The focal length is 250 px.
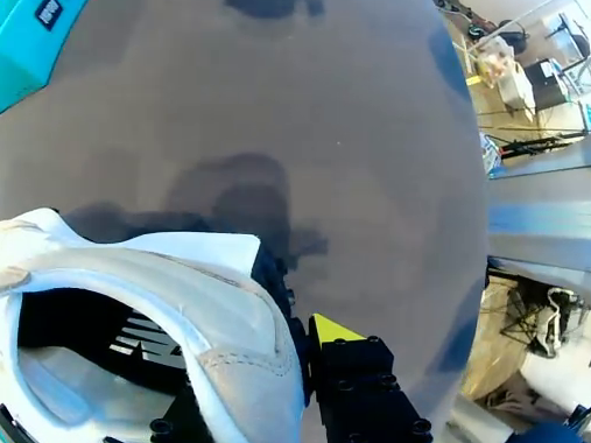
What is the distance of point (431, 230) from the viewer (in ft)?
0.875

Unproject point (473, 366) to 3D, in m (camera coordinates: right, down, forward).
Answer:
(1.400, 1.132, 1.294)

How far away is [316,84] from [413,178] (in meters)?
0.152

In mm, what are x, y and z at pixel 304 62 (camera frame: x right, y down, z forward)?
(11, -177, 234)

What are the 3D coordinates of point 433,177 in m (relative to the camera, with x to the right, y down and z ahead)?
(0.169, -0.053, 0.266)

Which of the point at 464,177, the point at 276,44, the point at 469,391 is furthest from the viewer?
the point at 469,391

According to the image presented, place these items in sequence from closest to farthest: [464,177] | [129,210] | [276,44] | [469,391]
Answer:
[129,210], [276,44], [464,177], [469,391]

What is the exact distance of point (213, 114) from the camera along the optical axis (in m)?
0.218

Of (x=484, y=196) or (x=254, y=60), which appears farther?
(x=484, y=196)

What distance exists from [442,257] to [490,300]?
1.656m

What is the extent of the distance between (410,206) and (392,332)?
0.496ft

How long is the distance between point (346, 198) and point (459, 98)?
25.9 cm

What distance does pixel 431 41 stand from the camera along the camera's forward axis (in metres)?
0.270

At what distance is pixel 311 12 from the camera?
9.22 inches

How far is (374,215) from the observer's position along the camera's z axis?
25.1 centimetres

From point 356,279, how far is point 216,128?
20.8 cm

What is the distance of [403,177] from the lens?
0.258 m

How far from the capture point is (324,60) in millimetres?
238

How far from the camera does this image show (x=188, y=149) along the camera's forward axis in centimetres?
21.5

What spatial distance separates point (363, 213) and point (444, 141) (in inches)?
6.35

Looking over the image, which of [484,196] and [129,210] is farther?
[484,196]

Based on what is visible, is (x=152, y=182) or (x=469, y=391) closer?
(x=152, y=182)

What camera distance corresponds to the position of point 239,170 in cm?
22.5
